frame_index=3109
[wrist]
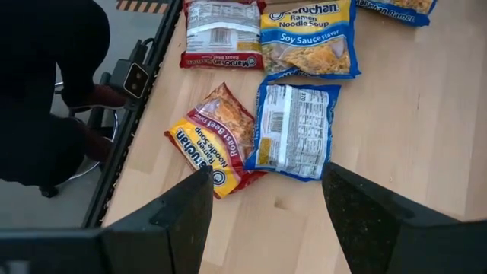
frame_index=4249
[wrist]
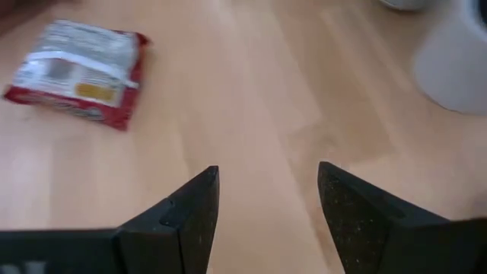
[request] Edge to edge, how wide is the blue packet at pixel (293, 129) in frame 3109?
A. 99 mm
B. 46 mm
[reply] A
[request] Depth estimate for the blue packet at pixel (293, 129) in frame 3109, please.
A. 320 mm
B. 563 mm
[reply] A
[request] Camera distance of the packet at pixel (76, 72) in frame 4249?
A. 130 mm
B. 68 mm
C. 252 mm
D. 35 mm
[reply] C
